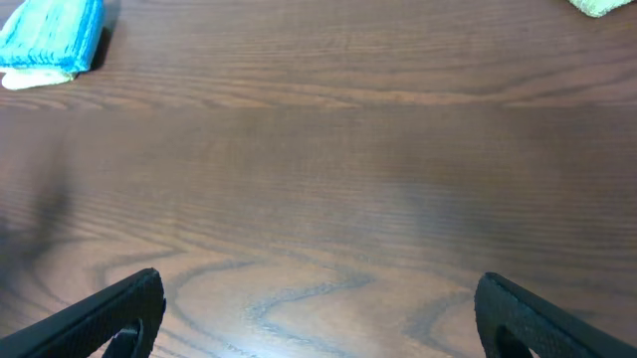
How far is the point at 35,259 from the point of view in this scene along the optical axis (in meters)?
0.379

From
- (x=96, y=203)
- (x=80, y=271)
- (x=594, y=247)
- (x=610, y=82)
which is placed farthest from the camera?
(x=96, y=203)

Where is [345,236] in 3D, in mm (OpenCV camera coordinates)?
(28, 54, 298)

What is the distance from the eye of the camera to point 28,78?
505 mm

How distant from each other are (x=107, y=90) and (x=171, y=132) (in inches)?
6.30

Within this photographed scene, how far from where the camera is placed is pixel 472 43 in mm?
349

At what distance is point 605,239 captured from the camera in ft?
0.809

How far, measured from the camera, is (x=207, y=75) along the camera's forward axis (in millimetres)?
435

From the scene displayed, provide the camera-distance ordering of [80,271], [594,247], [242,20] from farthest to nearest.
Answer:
[242,20] > [80,271] > [594,247]

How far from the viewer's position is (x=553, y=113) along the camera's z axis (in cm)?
29.6

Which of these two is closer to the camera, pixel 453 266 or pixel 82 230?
pixel 453 266

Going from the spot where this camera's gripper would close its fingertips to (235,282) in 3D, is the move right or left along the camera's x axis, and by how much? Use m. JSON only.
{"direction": "left", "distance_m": 0.076}

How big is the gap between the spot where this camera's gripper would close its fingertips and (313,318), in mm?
201

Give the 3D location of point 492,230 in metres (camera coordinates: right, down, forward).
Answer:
(0.148, 0.044, 0.269)

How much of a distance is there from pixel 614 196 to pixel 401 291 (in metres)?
0.187

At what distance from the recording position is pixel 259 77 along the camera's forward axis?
40.9 cm

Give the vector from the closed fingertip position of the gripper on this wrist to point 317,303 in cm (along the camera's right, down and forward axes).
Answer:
(0.1, 7.5, 18.5)

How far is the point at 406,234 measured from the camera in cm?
28.5

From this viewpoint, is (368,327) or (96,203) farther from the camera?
(96,203)

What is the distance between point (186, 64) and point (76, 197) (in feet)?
0.744

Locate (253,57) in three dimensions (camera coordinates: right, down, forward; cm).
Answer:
(-8.2, -16.0, 42.6)

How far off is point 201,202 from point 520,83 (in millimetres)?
350

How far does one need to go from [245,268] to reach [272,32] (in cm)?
31.3

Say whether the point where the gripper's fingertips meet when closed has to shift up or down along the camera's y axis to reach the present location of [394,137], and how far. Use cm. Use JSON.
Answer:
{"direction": "up", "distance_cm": 7.5}

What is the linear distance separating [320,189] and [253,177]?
0.256 ft

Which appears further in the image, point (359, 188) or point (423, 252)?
point (359, 188)

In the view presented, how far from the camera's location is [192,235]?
0.339 meters
